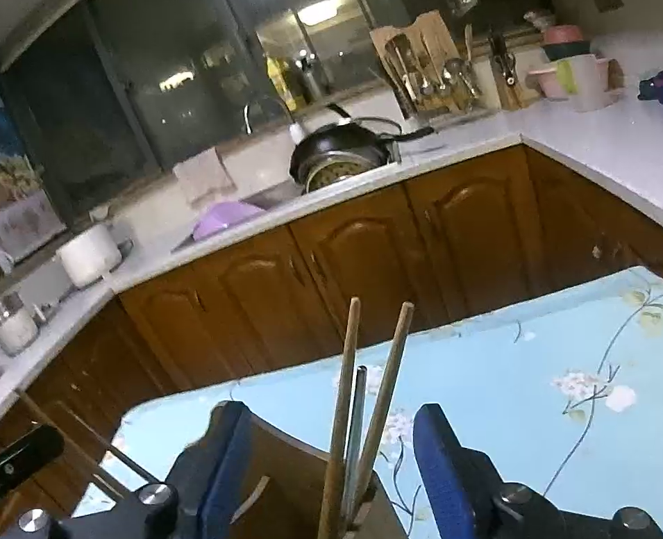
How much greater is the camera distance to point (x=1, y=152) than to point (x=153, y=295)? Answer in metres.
How much farther point (x=1, y=152) is than point (x=153, y=295) from the camera: 0.29 m.

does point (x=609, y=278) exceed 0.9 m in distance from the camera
No

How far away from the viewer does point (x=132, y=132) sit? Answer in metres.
From the viewpoint of this photo, point (x=132, y=132) is 1.89 m away.

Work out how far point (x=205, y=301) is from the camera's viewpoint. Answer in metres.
From where the picture was taken, point (x=205, y=301) is about 1.36 m away.

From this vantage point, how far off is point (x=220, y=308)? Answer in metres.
From the viewpoint of this photo, point (x=220, y=308) is 1.36 m away.

